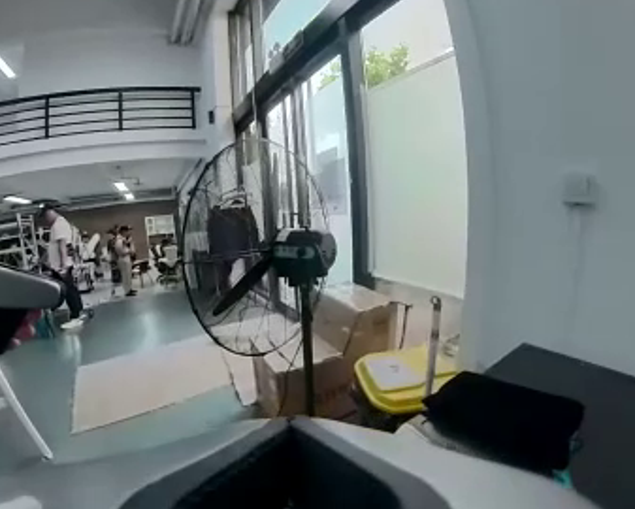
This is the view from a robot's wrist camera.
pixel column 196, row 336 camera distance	2.6 meters
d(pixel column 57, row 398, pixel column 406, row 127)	2.9 meters
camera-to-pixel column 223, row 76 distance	3.3 meters
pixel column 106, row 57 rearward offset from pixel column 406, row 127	1.8 meters
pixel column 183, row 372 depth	1.9 meters
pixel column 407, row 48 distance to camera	1.3 meters
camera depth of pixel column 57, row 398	1.4 meters
